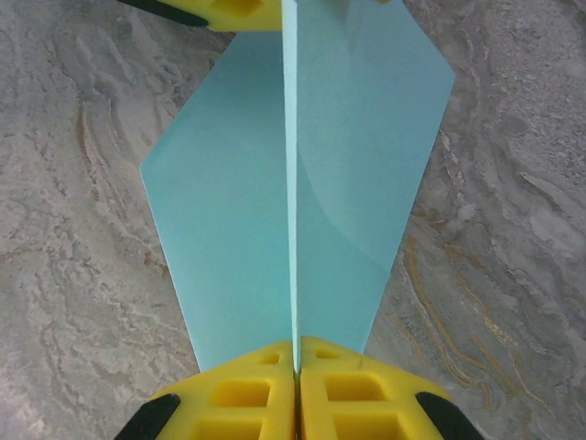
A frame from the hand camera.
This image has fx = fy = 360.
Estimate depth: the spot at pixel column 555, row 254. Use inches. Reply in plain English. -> Measured from the camera, the spot at pixel column 555, row 254 is 5.4 inches away.
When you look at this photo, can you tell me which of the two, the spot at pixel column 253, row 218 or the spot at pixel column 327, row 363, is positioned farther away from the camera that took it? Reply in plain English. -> Between the spot at pixel column 253, row 218 and the spot at pixel column 327, row 363, the greater distance from the camera belongs to the spot at pixel column 253, row 218.
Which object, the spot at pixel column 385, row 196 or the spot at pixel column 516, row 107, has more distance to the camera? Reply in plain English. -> Between the spot at pixel column 385, row 196 and the spot at pixel column 516, row 107, the greater distance from the camera belongs to the spot at pixel column 516, row 107.
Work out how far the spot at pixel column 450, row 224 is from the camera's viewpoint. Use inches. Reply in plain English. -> The camera is separated from the spot at pixel column 450, row 224 by 5.4 inches.
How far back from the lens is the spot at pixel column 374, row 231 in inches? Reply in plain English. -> From the viewpoint of this photo, the spot at pixel column 374, row 231 is 5.1 inches away.
